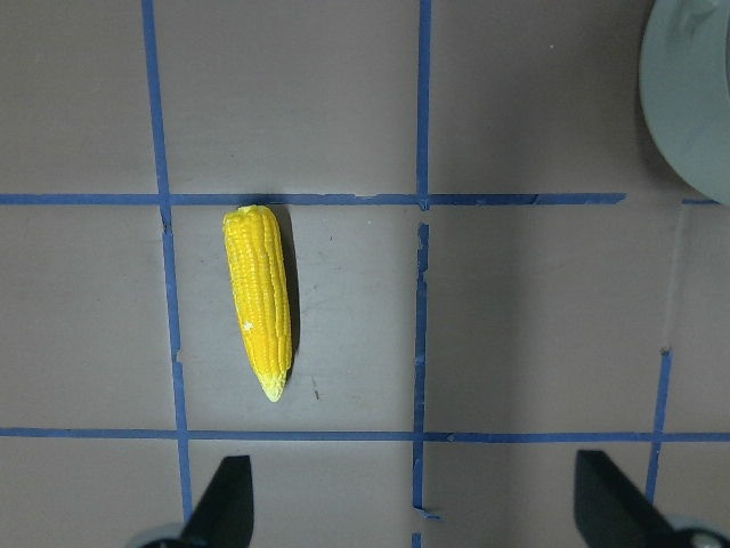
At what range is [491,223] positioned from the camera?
491 millimetres

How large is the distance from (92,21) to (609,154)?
47.1 cm

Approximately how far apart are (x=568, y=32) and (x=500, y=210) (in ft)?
0.53

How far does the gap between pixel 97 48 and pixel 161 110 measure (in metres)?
0.07

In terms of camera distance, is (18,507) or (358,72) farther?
(18,507)

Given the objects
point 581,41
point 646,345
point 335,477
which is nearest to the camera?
point 581,41

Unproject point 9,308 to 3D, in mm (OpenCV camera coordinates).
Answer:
(-350, 32, 515)

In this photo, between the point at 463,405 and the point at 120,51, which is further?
the point at 463,405

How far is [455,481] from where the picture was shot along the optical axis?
21.55 inches

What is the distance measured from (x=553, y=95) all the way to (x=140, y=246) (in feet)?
1.32

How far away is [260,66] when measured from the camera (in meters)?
0.47

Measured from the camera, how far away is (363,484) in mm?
550

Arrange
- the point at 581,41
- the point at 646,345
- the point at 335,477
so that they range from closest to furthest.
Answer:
the point at 581,41 < the point at 646,345 < the point at 335,477

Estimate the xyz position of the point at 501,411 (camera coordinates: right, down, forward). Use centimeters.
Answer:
(13.4, 13.6, 53.0)

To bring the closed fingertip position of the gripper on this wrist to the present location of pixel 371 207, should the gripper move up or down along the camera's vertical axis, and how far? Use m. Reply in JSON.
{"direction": "up", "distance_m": 0.121}

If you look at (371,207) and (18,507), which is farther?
(18,507)

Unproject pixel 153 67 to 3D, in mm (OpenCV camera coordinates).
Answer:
(-189, -184, 466)

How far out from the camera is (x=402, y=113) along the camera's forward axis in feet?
1.55

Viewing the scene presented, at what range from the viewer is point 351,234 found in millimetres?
496

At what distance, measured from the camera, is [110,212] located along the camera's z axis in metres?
0.49

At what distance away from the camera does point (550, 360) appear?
518 mm

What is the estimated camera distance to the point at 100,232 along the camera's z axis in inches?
19.61

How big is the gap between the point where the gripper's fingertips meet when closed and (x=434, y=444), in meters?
0.40

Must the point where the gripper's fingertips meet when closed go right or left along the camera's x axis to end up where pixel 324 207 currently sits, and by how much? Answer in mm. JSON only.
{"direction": "left", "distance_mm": 53}

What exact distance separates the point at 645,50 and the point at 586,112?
0.207 ft

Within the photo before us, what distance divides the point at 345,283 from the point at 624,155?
0.28m

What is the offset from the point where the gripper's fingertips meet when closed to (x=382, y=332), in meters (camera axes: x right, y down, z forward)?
(0.002, -0.002, 0.355)
